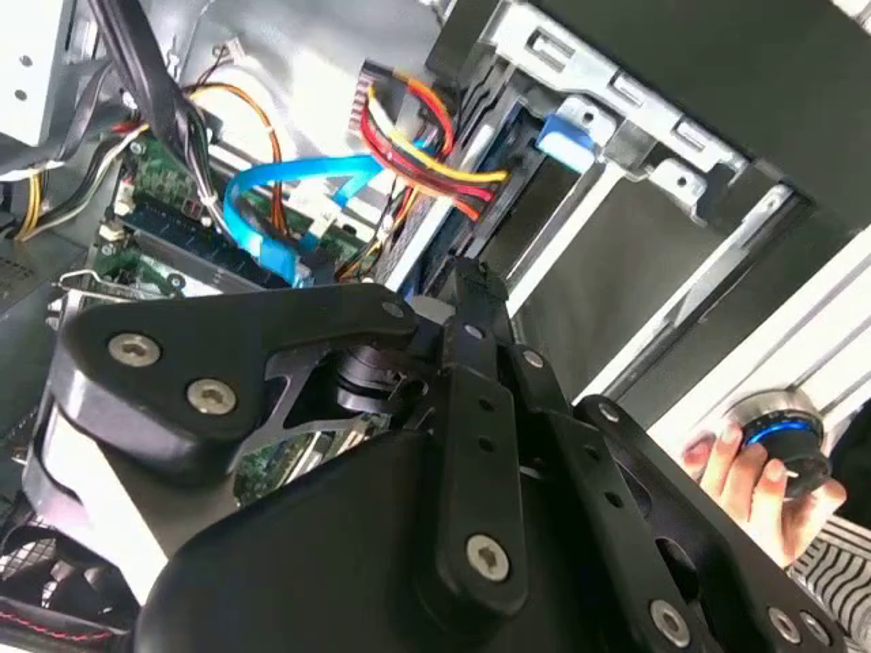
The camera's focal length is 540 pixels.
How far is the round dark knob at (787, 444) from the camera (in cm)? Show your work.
Actual size ≈ 7.6 cm
Endpoints: (759, 392), (812, 490)
Apparent size = sqrt((812 - 759)^2 + (490 - 392)^2) = 111 px
Distance = focal length * actual size / apparent size = 540 * 7.6 / 111 = 37.0 cm
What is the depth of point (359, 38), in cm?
28.3
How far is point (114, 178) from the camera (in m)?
0.313
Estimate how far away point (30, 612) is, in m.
0.292
